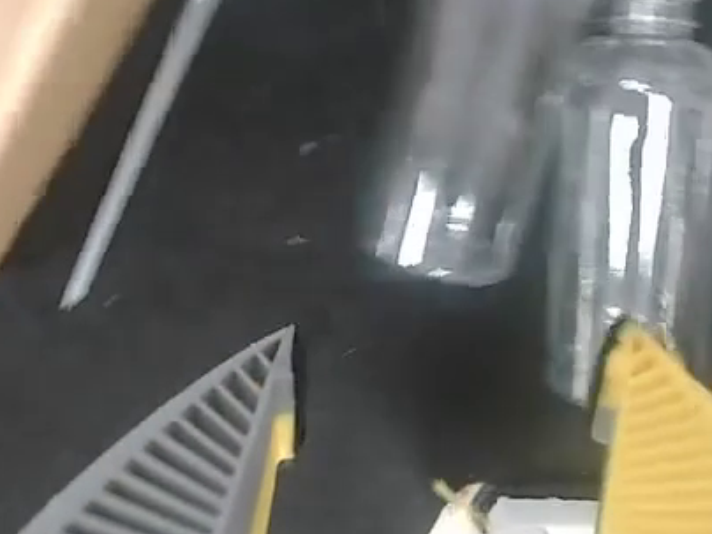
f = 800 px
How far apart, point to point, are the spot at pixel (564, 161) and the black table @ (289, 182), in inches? 3.3 in or so.
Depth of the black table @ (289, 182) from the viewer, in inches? About 9.7 in.
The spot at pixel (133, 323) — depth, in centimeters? About 26.3 cm from the camera.
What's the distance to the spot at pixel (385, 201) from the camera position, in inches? 9.6 in or so.
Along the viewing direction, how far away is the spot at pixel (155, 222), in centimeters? It's about 25.4 cm away.
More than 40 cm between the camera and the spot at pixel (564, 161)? No.
